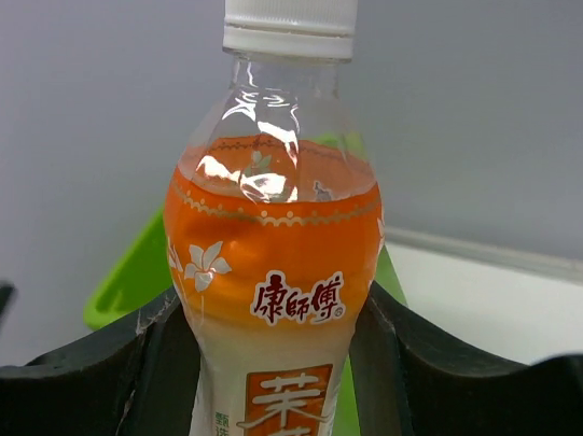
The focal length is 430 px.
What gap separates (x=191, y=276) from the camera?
0.330 ft

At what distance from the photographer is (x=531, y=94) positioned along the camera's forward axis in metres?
0.538

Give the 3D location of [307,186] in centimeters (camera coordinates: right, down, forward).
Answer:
(0.4, -0.7, 9.9)

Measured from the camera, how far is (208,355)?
3.46 inches

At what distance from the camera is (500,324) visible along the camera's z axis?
653 mm

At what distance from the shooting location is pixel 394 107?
2.298 ft

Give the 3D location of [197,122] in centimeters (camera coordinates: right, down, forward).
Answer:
(-15.9, -16.2, 72.2)

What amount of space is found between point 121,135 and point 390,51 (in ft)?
1.390

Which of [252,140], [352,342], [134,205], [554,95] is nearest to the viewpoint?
[352,342]

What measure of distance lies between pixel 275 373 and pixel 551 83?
0.555 meters

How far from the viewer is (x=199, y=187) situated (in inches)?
3.90

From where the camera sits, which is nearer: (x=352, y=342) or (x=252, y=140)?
(x=352, y=342)

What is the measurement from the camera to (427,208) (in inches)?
31.76

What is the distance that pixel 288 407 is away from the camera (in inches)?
4.53

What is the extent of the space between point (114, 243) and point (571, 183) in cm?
67.5

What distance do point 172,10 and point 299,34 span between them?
0.657 meters

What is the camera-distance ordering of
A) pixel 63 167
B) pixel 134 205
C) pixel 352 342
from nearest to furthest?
pixel 352 342
pixel 63 167
pixel 134 205

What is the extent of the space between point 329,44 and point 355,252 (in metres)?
0.051

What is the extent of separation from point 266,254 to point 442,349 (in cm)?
4.1

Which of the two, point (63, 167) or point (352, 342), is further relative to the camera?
point (63, 167)

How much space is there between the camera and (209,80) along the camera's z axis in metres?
0.724

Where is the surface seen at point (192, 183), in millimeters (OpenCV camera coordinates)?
(-23, -8, 101)

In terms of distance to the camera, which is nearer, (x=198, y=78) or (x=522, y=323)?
(x=522, y=323)
